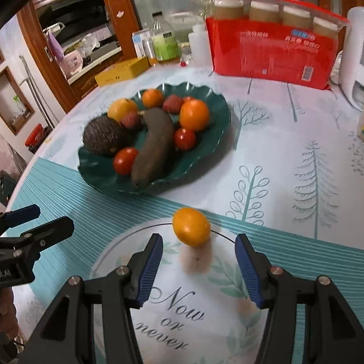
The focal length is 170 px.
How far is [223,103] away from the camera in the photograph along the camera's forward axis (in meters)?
0.22

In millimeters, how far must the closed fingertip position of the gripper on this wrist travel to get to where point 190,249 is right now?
32

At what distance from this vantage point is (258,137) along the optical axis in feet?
0.68

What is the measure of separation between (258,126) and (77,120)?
1.430 feet

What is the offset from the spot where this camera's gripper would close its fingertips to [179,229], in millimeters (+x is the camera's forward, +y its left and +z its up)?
(14, 16, 5)

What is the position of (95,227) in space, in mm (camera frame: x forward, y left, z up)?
(188, 109, -55)

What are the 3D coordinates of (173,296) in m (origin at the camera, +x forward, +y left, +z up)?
(0.130, 0.010, -0.103)

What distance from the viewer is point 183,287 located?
0.435 feet

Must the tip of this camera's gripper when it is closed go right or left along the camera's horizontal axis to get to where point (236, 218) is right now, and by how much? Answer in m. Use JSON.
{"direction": "right", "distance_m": 0.039}

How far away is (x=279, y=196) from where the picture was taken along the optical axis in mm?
158

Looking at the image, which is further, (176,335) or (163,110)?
(163,110)

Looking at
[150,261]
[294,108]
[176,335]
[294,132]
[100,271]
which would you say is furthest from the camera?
[294,108]

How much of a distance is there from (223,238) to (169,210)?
0.208ft

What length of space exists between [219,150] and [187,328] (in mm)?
199

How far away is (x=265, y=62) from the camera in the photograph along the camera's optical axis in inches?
10.25

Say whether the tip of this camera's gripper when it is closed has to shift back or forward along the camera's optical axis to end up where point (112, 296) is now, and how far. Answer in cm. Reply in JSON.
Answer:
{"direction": "back", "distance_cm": 7.1}

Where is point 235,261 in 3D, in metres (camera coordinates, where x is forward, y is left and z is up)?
(0.136, -0.047, -0.070)

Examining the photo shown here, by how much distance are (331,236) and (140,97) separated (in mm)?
370

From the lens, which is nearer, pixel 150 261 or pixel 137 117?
pixel 150 261

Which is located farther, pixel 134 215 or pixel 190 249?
pixel 134 215

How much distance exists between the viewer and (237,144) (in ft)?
0.68

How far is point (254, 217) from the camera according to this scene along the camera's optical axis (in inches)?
6.03

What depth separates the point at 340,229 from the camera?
0.12 m

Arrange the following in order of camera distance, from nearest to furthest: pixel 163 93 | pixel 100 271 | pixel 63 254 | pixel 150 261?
pixel 150 261 < pixel 100 271 < pixel 63 254 < pixel 163 93

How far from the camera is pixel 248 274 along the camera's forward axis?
0.08 metres

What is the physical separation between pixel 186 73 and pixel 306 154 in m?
0.35

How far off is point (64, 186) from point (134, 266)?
25.0 centimetres
